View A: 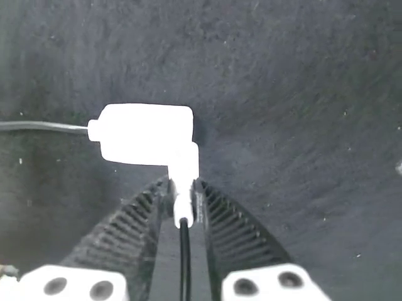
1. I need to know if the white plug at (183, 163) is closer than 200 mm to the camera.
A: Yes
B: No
A
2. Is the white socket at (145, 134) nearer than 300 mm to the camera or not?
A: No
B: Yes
B
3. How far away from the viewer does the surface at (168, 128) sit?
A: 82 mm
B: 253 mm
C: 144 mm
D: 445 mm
C
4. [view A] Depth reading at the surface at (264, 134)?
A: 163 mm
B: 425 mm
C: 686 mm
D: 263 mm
A
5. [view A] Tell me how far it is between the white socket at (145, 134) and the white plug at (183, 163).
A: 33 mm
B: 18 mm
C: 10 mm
A
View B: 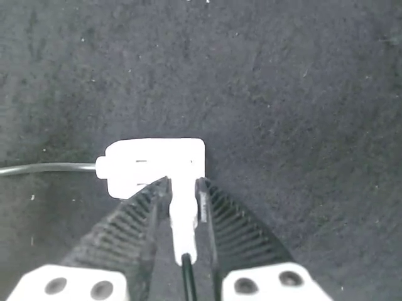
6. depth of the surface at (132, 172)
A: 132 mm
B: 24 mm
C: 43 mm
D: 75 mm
A
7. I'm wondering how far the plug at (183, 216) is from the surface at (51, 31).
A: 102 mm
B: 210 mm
A
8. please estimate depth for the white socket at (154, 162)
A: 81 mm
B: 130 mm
B
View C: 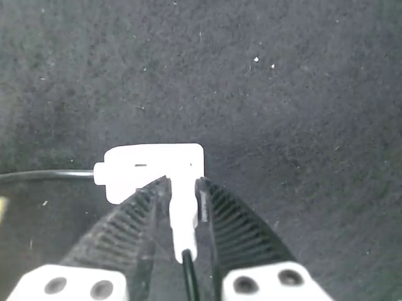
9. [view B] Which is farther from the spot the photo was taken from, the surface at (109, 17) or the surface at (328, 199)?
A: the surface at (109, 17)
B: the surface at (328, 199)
B
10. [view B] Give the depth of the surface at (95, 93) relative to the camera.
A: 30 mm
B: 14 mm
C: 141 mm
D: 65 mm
C
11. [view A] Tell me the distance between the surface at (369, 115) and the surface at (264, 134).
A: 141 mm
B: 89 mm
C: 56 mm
C
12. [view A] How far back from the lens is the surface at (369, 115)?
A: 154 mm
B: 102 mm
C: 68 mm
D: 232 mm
A
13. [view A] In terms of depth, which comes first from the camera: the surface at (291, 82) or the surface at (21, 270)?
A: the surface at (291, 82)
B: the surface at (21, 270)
A
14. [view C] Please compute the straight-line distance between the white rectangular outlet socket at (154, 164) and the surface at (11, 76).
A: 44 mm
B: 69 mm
B
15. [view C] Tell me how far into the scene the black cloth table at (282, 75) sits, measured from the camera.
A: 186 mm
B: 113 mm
B
